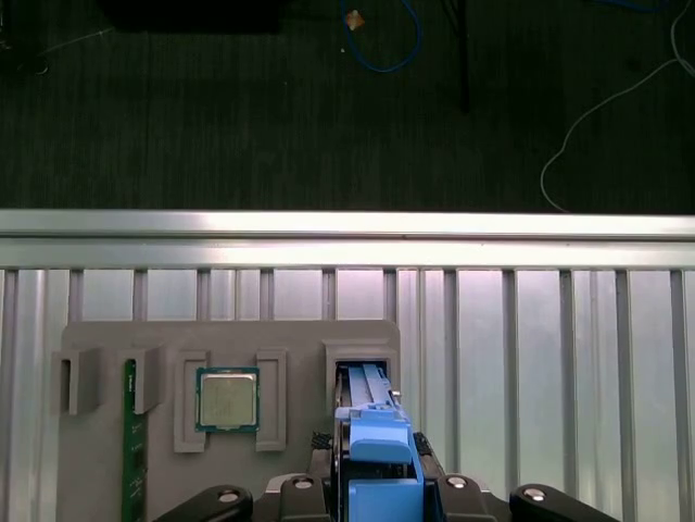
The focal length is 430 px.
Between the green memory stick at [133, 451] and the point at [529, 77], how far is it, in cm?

127.4 cm

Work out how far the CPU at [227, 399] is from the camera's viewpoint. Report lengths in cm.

25.3 cm

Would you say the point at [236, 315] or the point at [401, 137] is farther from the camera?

the point at [401, 137]

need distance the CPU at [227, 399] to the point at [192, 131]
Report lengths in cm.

98.6 cm

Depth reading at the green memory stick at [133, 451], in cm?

24.5 cm

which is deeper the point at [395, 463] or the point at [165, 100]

the point at [165, 100]

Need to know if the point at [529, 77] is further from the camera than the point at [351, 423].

yes

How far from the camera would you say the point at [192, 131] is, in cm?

108.4 cm

